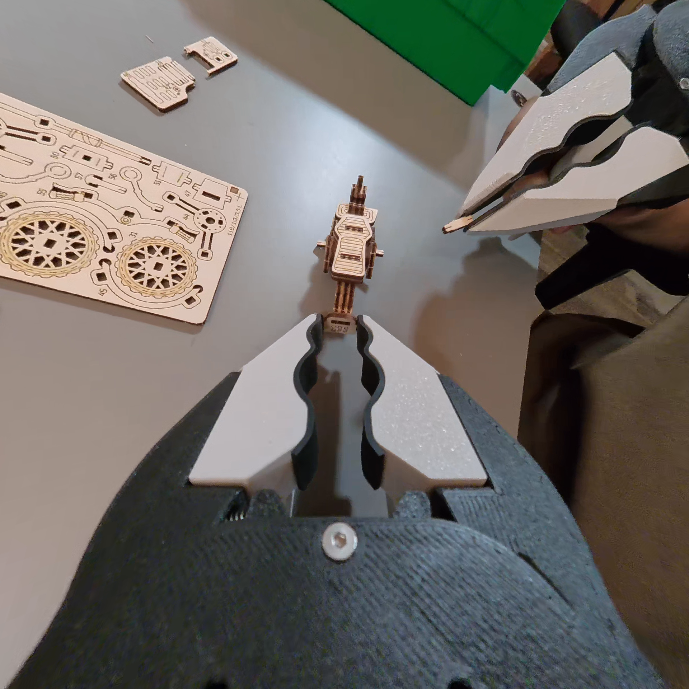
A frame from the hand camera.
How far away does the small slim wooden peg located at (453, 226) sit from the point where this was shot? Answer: 5.3 inches
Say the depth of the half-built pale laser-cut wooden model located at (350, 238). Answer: 5.6 inches
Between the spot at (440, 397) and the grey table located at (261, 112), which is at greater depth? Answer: The grey table located at (261, 112)
